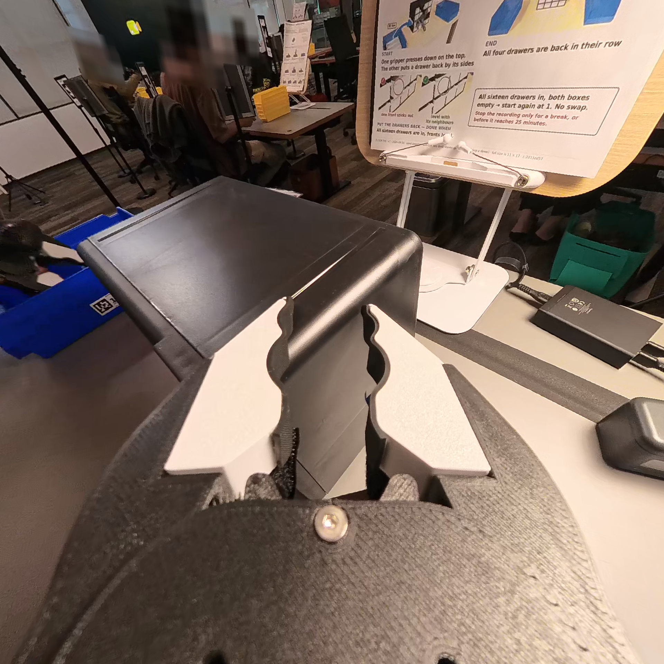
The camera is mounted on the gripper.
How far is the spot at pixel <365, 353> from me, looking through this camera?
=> 18.7 cm
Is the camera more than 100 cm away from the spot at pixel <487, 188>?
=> yes
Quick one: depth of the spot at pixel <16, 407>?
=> 42.6 cm
